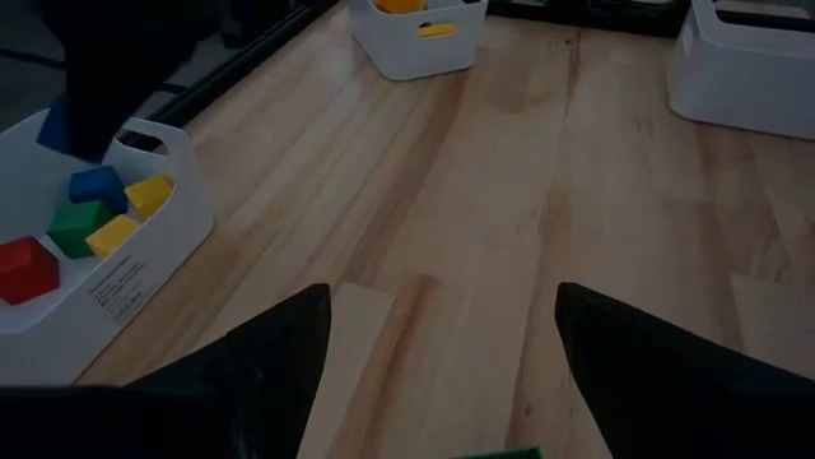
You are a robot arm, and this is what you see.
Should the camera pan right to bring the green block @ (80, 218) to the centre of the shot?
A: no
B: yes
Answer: A
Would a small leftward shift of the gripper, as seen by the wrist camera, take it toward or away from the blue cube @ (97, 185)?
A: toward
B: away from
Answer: A
